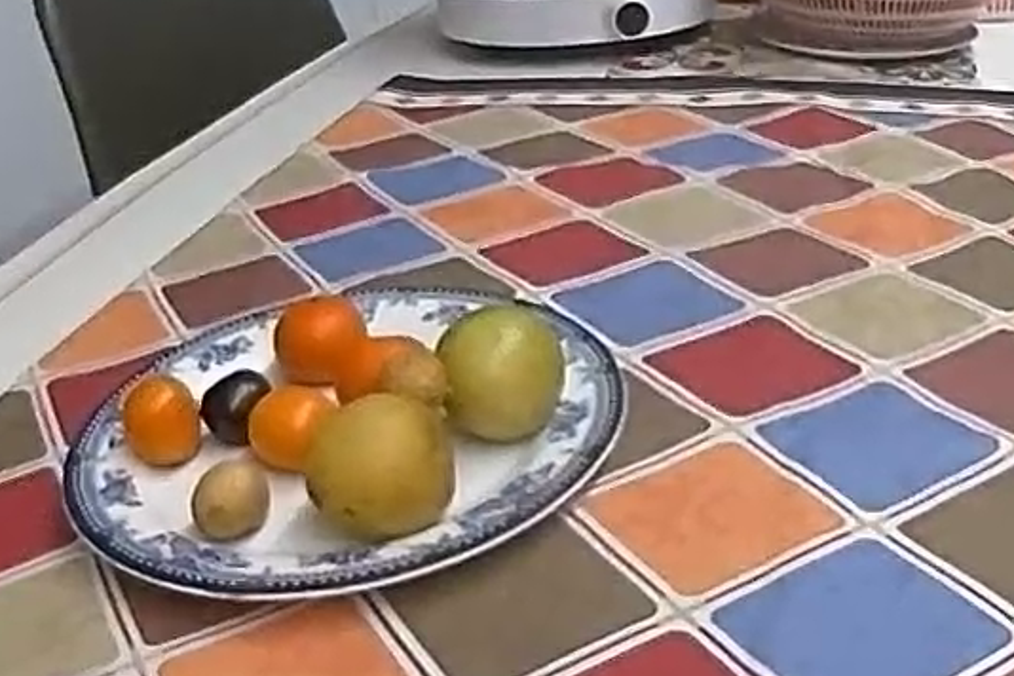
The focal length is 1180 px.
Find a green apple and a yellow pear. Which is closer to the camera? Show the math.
Green apple: at (502, 373), depth ≈ 41.9 cm
Yellow pear: at (378, 466), depth ≈ 37.0 cm
Compare the depths: 37.0 < 41.9
Closer to the camera: yellow pear
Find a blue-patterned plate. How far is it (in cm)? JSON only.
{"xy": [563, 466], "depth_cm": 40.4}
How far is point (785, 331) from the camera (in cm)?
50.7
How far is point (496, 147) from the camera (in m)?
0.748
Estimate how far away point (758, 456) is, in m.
0.426
